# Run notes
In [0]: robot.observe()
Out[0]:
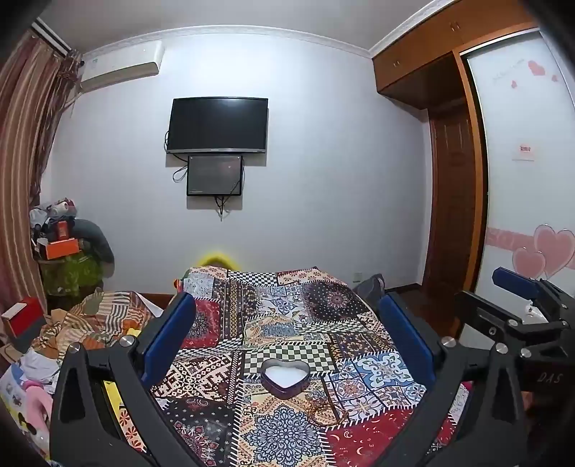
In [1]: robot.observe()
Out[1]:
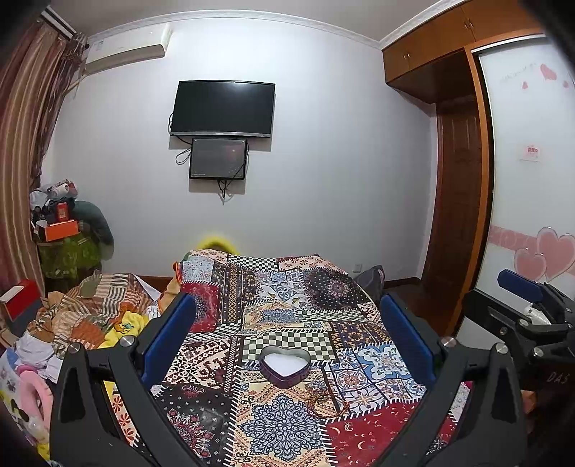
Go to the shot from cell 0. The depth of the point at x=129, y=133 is 1283 millimetres.
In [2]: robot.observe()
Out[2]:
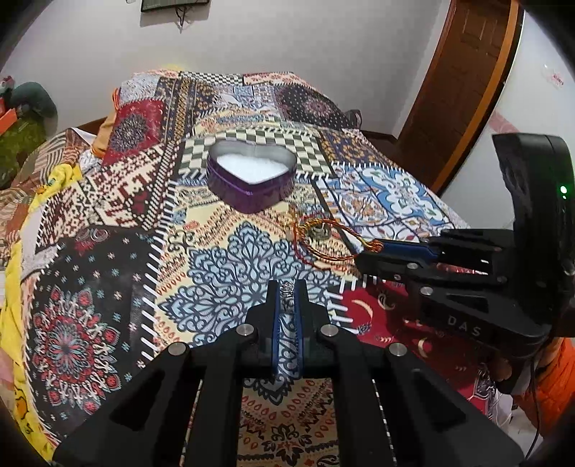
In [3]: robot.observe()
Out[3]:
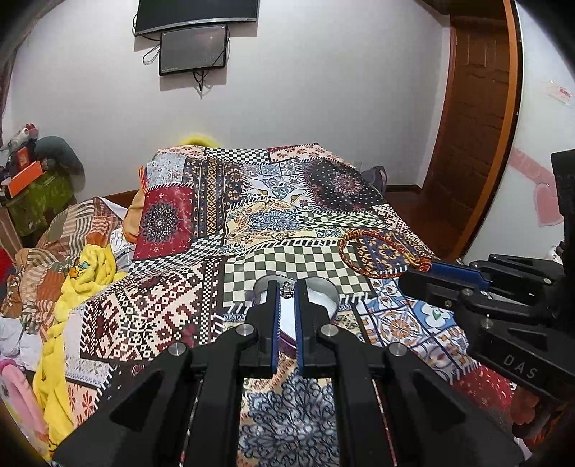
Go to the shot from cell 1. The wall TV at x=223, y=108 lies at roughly 1342 millimetres from the camera.
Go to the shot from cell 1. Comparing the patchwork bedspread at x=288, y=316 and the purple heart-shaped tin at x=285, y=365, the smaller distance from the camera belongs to the purple heart-shaped tin.
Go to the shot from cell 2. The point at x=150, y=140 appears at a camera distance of 426 millimetres.
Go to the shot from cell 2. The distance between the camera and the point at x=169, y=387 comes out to 47 millimetres.
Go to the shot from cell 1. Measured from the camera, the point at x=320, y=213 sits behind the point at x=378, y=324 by 1085 millimetres.
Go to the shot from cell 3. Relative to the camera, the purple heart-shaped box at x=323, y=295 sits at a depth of 258 millimetres.
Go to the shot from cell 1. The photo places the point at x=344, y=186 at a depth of 1749 millimetres.
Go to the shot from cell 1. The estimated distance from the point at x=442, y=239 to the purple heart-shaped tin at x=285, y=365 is 2107 millimetres.
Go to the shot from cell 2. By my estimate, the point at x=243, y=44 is 982 millimetres from the camera.
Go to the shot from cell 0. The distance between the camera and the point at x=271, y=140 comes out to 1582 millimetres.
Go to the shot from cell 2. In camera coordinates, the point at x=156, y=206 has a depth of 209 millimetres.
